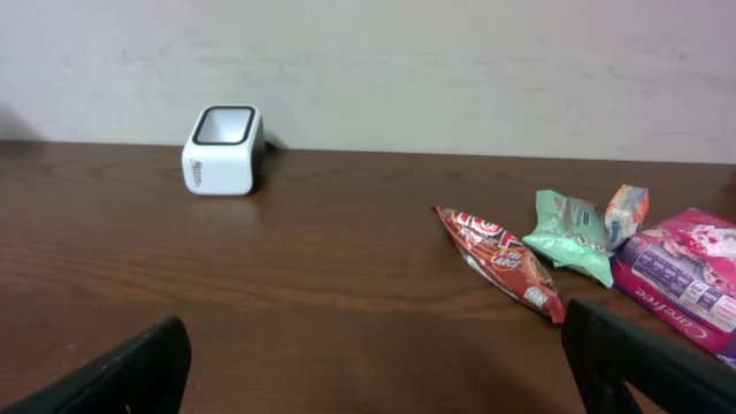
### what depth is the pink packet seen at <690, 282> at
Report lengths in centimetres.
28.9 cm

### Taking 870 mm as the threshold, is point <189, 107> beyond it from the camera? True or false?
false

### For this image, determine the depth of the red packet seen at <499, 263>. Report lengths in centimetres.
34.2 cm

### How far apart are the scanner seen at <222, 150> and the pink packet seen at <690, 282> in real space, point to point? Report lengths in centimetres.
48.3 cm

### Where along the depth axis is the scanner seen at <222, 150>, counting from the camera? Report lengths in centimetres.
46.3 cm

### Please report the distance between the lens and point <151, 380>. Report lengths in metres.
0.079 m

